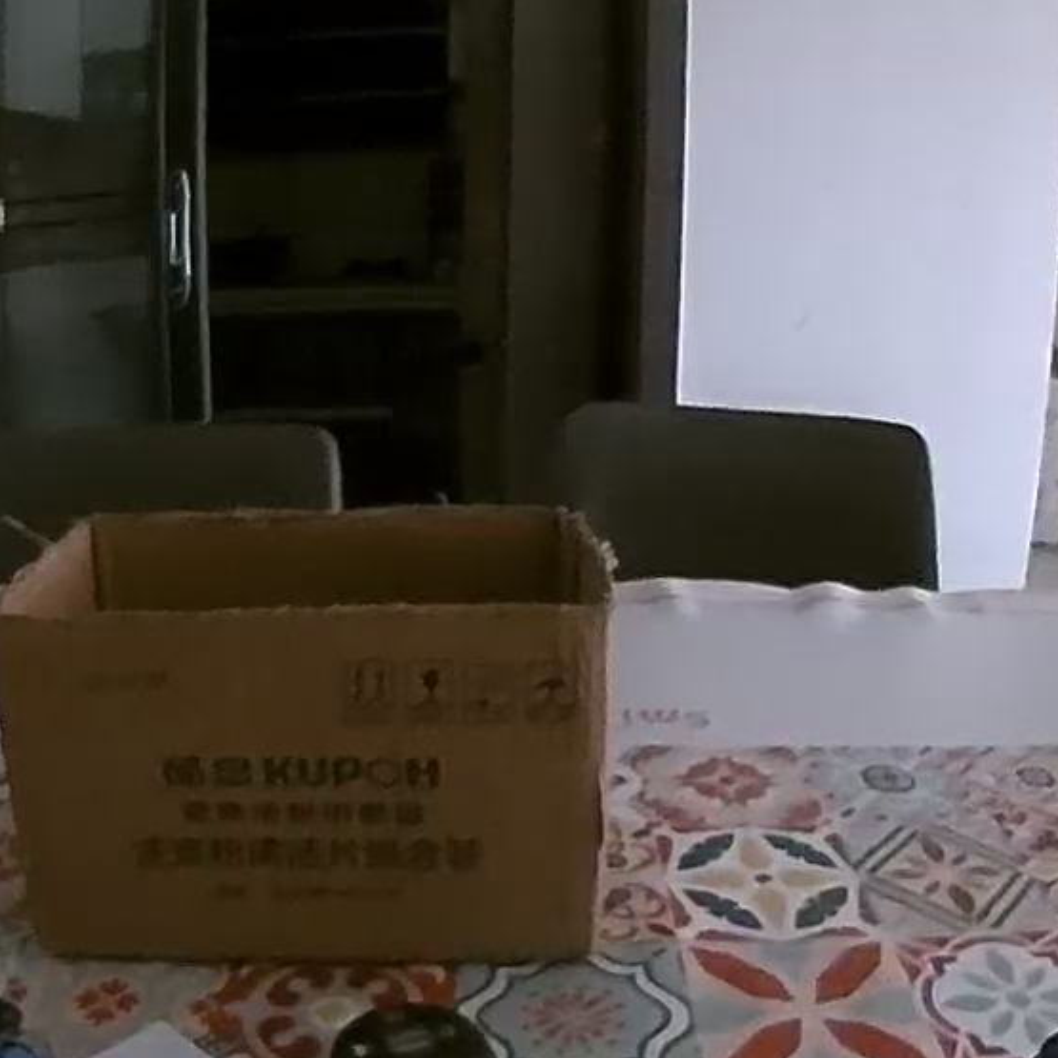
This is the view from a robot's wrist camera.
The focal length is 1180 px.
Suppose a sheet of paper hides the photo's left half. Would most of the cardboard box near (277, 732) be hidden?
yes
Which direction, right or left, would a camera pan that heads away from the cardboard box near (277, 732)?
right
